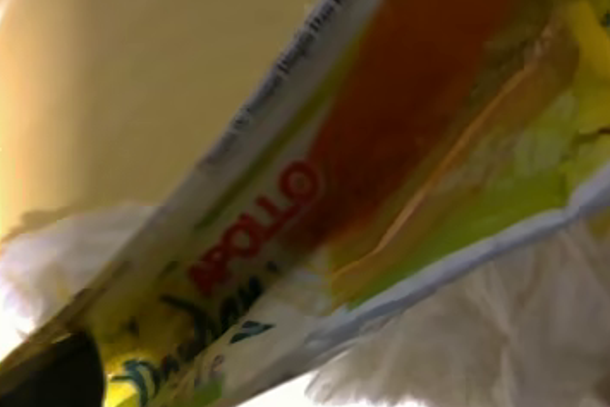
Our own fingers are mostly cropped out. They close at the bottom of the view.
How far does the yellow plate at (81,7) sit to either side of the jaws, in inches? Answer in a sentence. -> Relative to the jaws, the side-to-side position of the yellow plate is 2.3 inches to the left.
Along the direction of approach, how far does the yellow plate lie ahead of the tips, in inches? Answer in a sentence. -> The axial distance from the jaws to the yellow plate is 1.9 inches.
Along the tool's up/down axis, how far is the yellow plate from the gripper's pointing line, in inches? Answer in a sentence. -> In the wrist view, the vertical jog that puts the tool tip in line with the yellow plate is 2.2 inches up.
